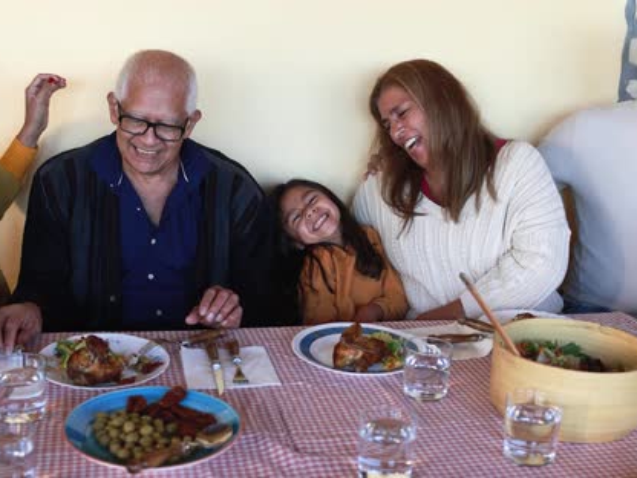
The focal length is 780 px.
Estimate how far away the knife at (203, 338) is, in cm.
184.3
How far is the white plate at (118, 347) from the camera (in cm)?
175.0
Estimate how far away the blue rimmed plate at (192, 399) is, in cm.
142.2
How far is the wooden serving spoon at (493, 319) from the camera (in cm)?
148.3
